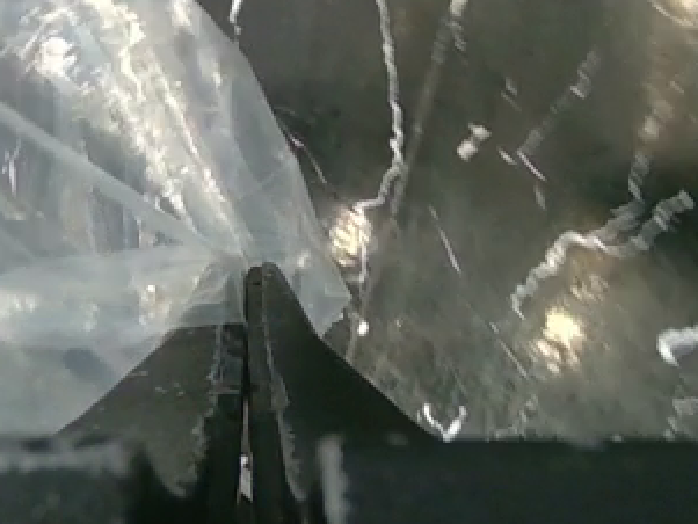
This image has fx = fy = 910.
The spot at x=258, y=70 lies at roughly 9 in from the camera.
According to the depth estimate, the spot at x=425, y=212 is 8 in from the camera.
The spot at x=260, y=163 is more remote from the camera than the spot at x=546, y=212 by 2 in.
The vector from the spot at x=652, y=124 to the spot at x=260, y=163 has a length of 4 in.
